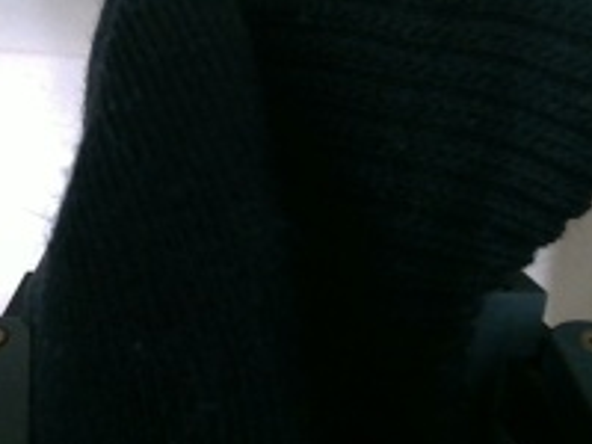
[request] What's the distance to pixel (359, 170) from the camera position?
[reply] ~6.7 cm.
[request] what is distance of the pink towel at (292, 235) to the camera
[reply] Not found.
